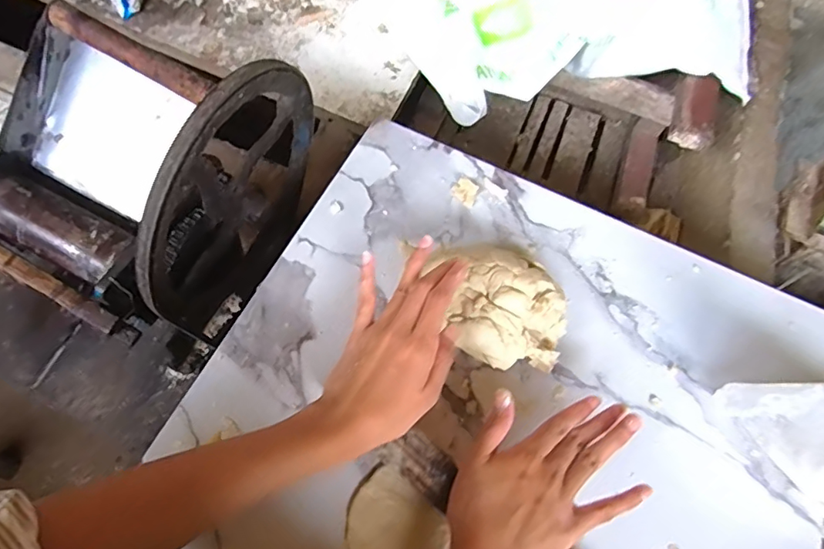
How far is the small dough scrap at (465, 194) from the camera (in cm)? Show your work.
Edge pixels: (454, 183), (476, 200)
Real size ≈ 2.8 cm
Apparent size = sqrt((476 - 454)^2 + (200 - 183)^2) = 28 px
Focal length ≈ 510 px
Distance = focal length * real size / apparent size = 510 * 2.8 / 28 = 51.0 cm
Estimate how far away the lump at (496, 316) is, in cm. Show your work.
Edge pixels: (439, 249), (550, 370)
Real size ≈ 14.0 cm
Apparent size = sqrt((550 - 439)^2 + (370 - 249)^2) = 164 px
Distance = focal length * real size / apparent size = 510 * 14.0 / 164 = 43.5 cm
